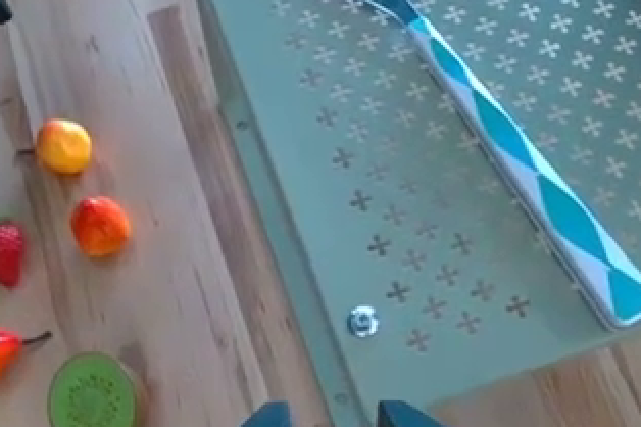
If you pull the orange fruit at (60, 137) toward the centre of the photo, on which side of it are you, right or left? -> Right
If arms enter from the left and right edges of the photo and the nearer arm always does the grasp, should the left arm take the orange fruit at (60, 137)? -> Yes
